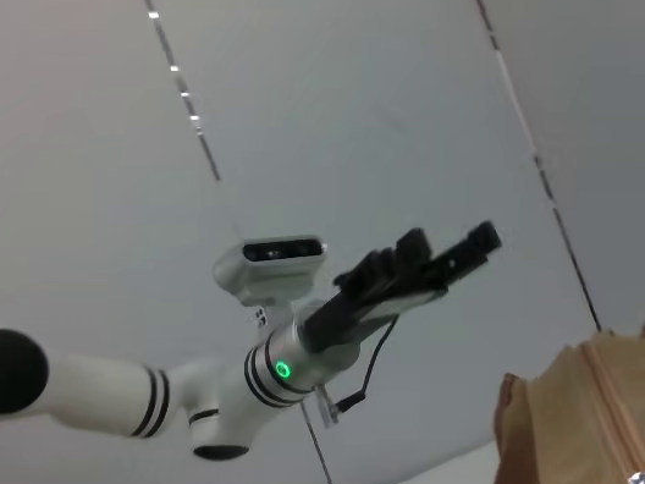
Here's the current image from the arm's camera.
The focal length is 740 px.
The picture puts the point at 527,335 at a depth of ninety-six centimetres.
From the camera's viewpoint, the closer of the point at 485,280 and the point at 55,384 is the point at 55,384.
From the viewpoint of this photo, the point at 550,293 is ninety-seven centimetres away.
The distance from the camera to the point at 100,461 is eighty-nine centimetres.
